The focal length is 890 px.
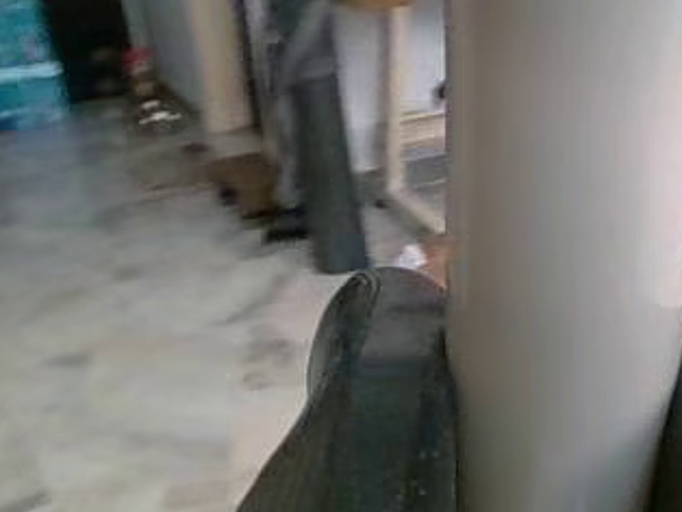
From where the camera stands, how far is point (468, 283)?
0.07m

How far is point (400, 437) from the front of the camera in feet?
0.22

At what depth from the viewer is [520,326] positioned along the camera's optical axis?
0.217 feet

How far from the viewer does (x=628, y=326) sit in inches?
2.53

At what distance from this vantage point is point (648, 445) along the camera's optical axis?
0.236ft

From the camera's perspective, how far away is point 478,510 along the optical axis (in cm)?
7.7

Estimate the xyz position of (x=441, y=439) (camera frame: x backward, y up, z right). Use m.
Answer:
(-0.069, -0.015, 0.008)

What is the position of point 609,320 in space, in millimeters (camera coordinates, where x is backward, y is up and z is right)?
(-64, -5, 20)

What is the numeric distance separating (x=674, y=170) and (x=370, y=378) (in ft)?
0.10

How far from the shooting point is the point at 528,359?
2.64 inches

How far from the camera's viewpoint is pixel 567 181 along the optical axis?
0.197 ft

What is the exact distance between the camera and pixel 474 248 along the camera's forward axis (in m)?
0.07

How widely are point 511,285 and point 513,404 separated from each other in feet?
0.04

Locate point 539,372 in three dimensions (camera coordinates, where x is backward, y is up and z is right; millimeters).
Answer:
(-67, -9, 16)

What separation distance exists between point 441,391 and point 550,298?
0.01 metres
